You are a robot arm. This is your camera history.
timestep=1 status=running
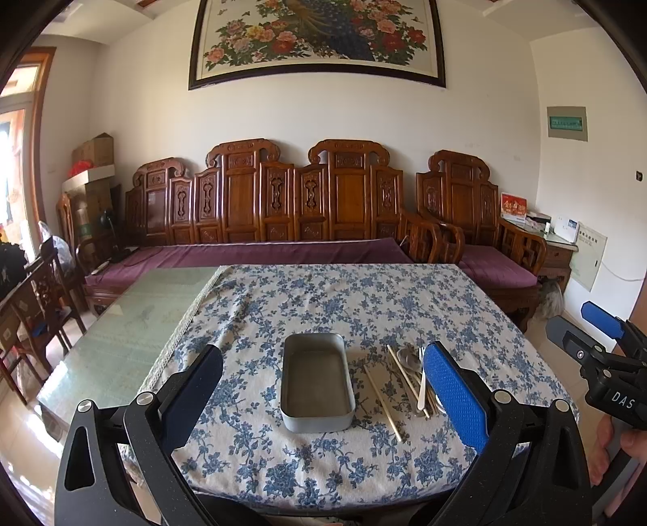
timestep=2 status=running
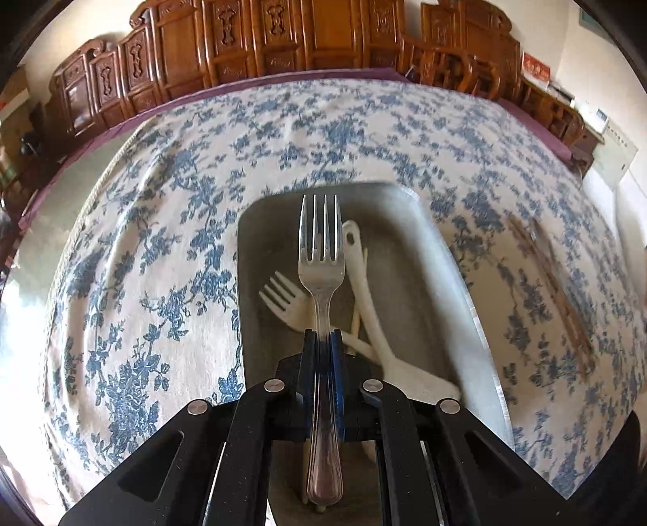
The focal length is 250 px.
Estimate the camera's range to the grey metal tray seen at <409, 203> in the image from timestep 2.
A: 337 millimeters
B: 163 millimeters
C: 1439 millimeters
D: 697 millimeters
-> B
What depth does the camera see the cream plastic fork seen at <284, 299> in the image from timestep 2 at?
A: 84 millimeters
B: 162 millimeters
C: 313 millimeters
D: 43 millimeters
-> B
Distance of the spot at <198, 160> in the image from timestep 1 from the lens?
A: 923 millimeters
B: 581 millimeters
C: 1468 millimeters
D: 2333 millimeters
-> C
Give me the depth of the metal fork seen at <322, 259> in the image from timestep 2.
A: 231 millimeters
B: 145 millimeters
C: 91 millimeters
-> B
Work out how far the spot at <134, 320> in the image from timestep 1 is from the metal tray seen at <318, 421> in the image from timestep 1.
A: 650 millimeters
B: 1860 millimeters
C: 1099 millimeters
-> A
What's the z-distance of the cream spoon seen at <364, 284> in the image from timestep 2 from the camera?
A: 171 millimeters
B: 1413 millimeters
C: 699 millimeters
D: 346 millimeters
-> A
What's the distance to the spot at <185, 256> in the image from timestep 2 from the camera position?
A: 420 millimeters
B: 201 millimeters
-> B
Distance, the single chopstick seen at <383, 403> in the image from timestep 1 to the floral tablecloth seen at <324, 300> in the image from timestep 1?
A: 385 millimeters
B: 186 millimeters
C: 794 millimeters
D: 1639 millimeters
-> A
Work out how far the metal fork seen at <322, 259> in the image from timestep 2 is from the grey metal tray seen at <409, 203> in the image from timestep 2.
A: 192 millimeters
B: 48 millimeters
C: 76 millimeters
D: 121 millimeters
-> C
